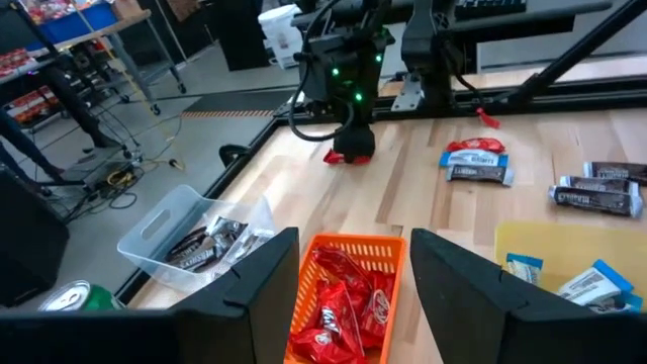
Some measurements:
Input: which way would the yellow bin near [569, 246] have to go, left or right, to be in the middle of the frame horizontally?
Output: Left.
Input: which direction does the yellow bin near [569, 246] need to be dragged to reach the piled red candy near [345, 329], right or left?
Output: Left.
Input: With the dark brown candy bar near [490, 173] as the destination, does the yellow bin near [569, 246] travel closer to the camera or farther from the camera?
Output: Farther.
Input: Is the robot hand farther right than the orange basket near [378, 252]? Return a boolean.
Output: False
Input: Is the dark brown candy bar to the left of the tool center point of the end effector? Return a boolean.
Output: False
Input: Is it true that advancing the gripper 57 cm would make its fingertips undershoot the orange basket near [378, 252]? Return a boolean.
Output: False
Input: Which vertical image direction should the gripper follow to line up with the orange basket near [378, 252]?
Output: Down.
